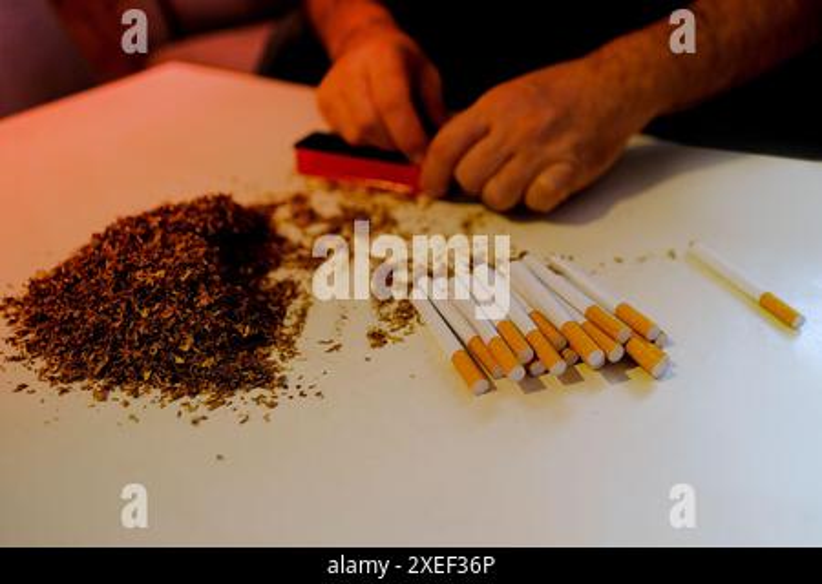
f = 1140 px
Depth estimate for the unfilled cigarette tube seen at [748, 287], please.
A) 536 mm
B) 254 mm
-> A
